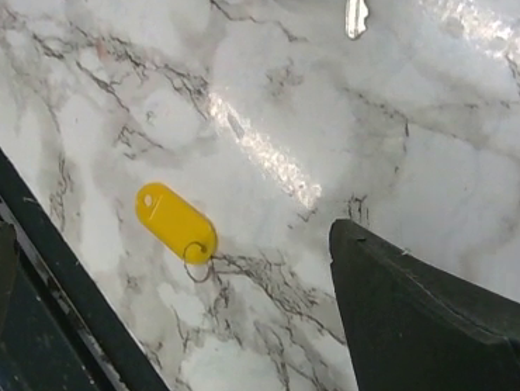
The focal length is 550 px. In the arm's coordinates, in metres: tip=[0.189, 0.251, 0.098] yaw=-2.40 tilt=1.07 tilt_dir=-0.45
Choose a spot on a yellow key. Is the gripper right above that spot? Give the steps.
Yellow key: at (177, 224)
Spot straight below the gripper: (301, 221)
Gap right in the picture: about -0.061 m
Gap up in the picture: about -0.001 m
Picture right, in the arm's axes = (cos(yaw), sin(yaw)) = (cos(-2.40), sin(-2.40)) = (-0.737, -0.675)
Picture up, in the arm's axes = (-sin(yaw), cos(yaw)) = (0.675, -0.737)
Move = gap right * picture right + gap up * picture up = -0.061 * (-0.737, -0.675) + (-0.001) * (0.675, -0.737) = (0.044, 0.042) m
New position = tip + move = (0.189, 0.251) + (0.044, 0.042) = (0.233, 0.293) m
Length of the move = sqrt(0.044^2 + 0.042^2) = 0.061 m
Lined up (within 0.02 m)? 0.061 >= 0.02, so no
